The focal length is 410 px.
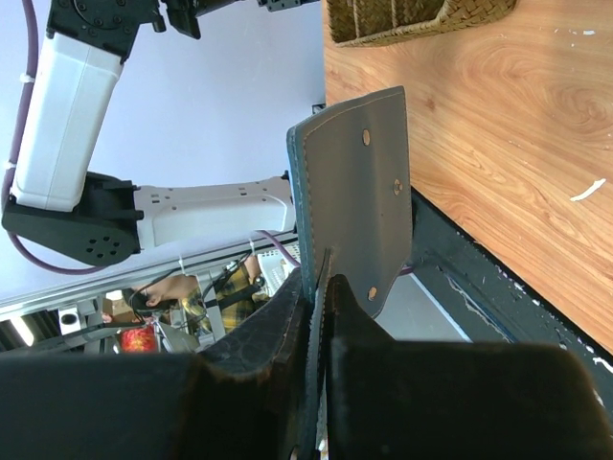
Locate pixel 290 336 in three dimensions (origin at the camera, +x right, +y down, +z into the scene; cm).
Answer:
(-0.3, 2.2, 8.6)

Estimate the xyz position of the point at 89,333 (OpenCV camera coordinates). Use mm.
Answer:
(-440, 210, 869)

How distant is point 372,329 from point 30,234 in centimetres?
44.5

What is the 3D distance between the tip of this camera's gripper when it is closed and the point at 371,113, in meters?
0.068

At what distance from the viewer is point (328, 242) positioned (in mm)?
133

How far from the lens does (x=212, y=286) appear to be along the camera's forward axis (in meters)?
0.981

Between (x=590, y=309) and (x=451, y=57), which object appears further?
(x=451, y=57)

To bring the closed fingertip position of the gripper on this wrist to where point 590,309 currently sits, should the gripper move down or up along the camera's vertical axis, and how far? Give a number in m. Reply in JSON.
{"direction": "down", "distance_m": 0.044}

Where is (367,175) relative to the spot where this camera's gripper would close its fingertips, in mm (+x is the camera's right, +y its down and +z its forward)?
(19, -38, 10)

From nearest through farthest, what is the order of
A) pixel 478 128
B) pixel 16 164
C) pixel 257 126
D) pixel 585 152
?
pixel 585 152, pixel 478 128, pixel 16 164, pixel 257 126

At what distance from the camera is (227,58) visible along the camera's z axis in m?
0.740

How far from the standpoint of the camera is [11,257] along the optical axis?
818 mm

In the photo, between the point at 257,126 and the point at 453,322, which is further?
the point at 257,126

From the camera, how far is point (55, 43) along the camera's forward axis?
0.330m

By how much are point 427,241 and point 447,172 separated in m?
0.110

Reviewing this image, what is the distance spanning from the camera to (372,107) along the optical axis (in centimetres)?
16.2

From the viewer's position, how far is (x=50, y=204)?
42.3cm

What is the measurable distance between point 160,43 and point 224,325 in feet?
2.080

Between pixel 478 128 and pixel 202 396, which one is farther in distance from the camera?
pixel 478 128

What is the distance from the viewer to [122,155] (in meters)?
0.775

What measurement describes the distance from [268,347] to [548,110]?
311mm

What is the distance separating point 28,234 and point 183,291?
0.539 meters

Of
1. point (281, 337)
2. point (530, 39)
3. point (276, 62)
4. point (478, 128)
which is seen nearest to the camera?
point (281, 337)

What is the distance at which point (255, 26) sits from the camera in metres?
0.722

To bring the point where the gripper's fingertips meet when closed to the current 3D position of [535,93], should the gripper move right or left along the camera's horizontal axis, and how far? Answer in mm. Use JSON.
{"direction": "right", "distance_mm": 174}

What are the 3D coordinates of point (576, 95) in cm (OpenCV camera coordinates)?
(18.9, -9.4, 27.3)

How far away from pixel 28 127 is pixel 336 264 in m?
0.366
